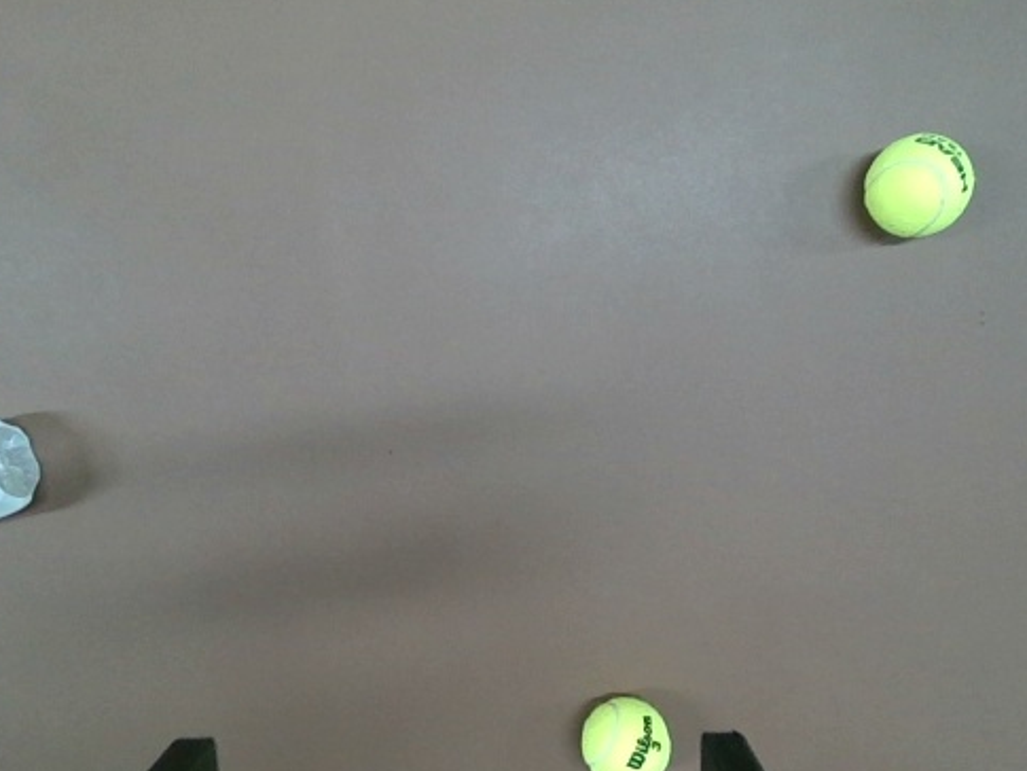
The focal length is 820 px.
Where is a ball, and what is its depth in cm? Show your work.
Position in the image: (922, 178)
Edge pixels: (920, 134), (920, 236)
Apparent size = 236 - 134 = 102 px
Actual size ≈ 6.5 cm
Depth = focal length * actual size / apparent size = 820 * 6.5 / 102 = 52.3 cm
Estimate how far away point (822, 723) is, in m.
0.66
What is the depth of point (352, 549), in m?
0.64
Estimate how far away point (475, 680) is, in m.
0.66
